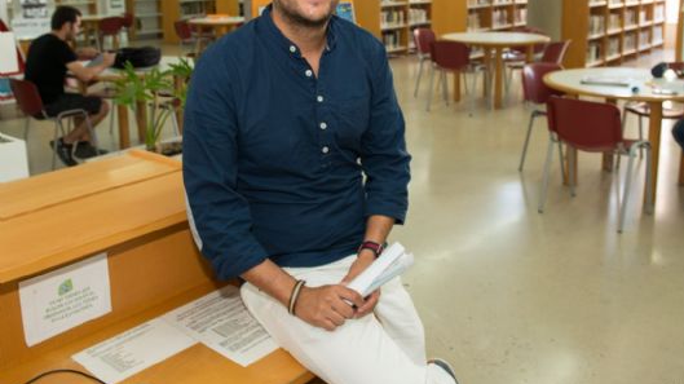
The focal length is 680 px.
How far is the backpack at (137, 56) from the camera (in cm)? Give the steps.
Endpoints: (115, 58), (161, 56)
True size ≈ 38.1 cm
Apparent size = √((161 − 115)² + (58 − 56)²) = 46 px
Distance from the camera = focal length × true size / apparent size = 680 × 38.1 / 46 = 563.2 cm
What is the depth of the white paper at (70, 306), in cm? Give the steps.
Endpoints: (20, 316), (110, 284)
True size ≈ 22.7 cm
Apparent size = √((110 − 20)² + (316 − 284)²) = 96 px
Distance from the camera = focal length × true size / apparent size = 680 × 22.7 / 96 = 160.8 cm
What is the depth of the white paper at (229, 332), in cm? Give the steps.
Endpoints: (199, 297), (249, 365)
True size ≈ 21.7 cm
Apparent size = √((249 − 199)² + (365 − 297)²) = 84 px
Distance from the camera = focal length × true size / apparent size = 680 × 21.7 / 84 = 175.7 cm
